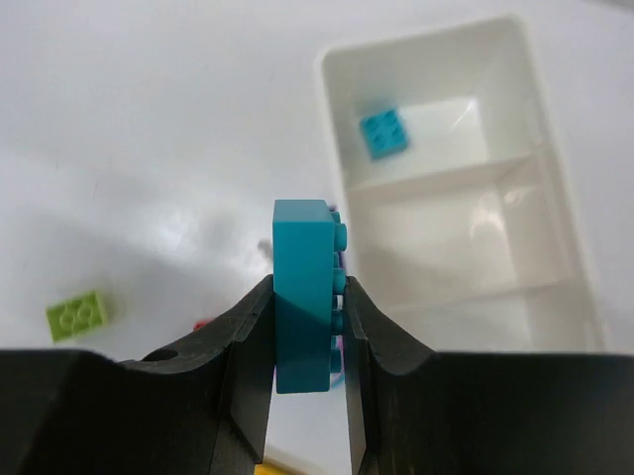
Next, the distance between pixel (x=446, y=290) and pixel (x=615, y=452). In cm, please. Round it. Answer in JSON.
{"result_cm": 30}
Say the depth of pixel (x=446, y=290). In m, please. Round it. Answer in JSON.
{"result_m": 0.32}
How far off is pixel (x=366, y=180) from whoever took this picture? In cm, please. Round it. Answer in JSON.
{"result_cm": 34}
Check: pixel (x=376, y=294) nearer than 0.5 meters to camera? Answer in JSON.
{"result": true}
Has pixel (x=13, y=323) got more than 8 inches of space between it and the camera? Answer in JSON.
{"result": true}
